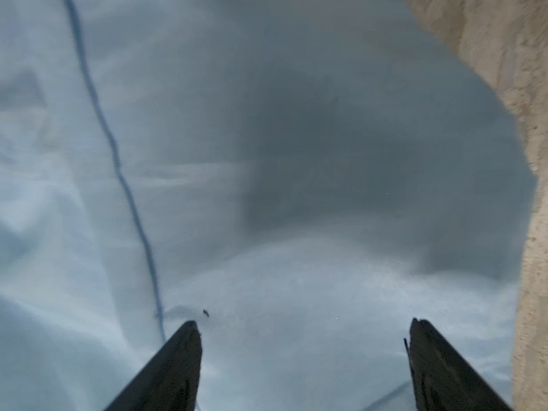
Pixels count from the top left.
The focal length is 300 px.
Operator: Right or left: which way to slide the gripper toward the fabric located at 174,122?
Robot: Left.
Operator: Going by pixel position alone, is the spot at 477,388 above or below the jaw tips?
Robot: Below.
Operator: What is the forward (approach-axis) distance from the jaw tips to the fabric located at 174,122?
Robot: 8.2 cm.
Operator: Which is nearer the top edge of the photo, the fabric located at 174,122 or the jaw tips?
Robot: The fabric located at 174,122.
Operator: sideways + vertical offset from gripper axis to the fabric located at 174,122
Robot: Left by 6.3 cm; up by 3.8 cm.
